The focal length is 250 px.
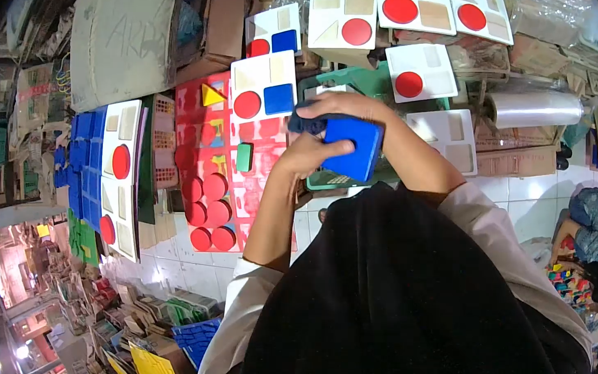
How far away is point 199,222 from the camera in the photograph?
83.2 centimetres

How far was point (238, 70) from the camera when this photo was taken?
72.2cm

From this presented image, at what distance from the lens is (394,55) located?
0.71 metres

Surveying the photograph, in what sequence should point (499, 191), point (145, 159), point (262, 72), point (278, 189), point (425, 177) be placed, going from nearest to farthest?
1. point (425, 177)
2. point (278, 189)
3. point (145, 159)
4. point (262, 72)
5. point (499, 191)

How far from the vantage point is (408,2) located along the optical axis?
1.507 ft

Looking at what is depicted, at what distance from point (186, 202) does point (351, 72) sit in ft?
2.43

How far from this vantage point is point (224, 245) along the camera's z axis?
2.787ft

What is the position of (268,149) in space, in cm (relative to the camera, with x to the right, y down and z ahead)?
(-9.4, -11.4, 76.5)

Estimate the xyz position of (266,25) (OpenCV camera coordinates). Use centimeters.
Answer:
(-14.0, -55.9, 75.0)

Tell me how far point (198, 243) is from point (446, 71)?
3.370 ft

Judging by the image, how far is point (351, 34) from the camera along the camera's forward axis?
0.62 m

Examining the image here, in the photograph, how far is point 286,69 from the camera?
698 millimetres

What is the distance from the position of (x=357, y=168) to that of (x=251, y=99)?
0.51 meters

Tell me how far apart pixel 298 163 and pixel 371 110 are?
134 mm

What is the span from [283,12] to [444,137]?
2.227 ft

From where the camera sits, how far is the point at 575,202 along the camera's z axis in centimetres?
75.9

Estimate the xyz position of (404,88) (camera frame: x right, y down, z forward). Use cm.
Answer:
(31.8, -31.3, 69.6)

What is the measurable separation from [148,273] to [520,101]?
127.39 inches

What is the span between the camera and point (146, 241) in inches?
65.80

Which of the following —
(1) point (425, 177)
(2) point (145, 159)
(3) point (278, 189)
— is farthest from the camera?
(2) point (145, 159)

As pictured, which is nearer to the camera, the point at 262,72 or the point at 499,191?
the point at 262,72

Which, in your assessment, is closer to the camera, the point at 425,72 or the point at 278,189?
the point at 278,189

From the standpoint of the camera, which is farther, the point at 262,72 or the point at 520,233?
the point at 520,233
